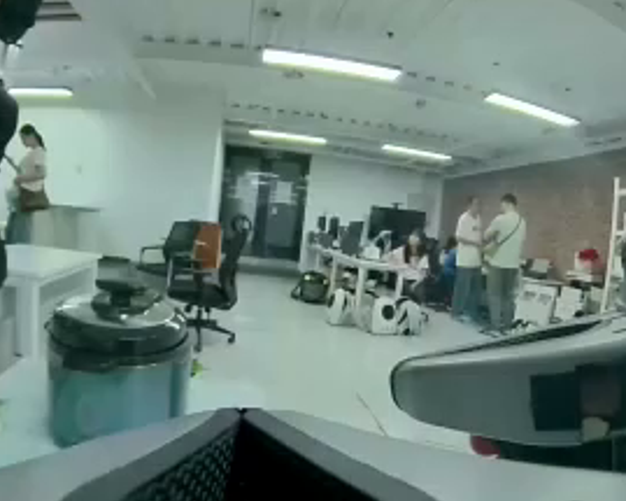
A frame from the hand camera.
the spot at (201, 436) depth from viewpoint = 0.08m
the cooker at (119, 369) depth from viewpoint = 0.46m
the spot at (457, 64) depth from viewpoint = 3.37m
the spot at (473, 36) depth from viewpoint = 2.80m
